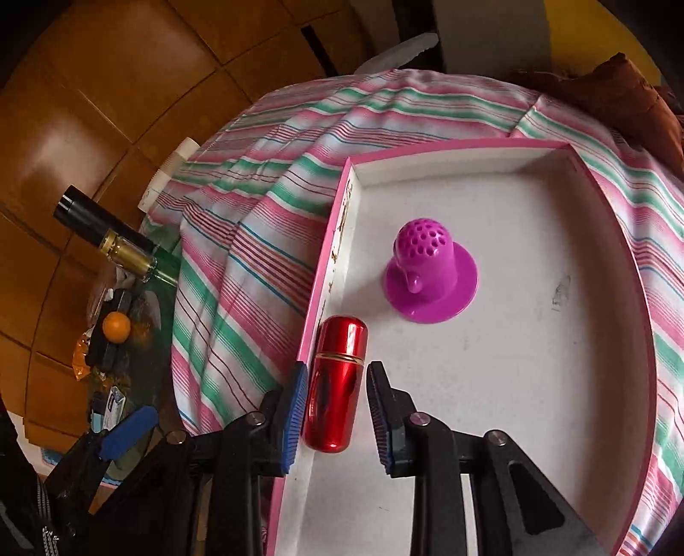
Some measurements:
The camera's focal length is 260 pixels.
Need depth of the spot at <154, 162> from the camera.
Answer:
It's about 0.567 m away.
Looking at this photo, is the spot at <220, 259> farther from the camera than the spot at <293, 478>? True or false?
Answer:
true
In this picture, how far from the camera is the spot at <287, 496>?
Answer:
Close to 0.106 m.
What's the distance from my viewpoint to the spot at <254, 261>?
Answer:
The camera is 0.229 m from the spot at <254, 261>.
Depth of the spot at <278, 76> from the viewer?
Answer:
It's roughly 0.689 m from the lens.
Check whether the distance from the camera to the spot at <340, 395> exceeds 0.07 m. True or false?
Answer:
true
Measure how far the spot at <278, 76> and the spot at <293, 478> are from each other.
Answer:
About 1.093 m apart.
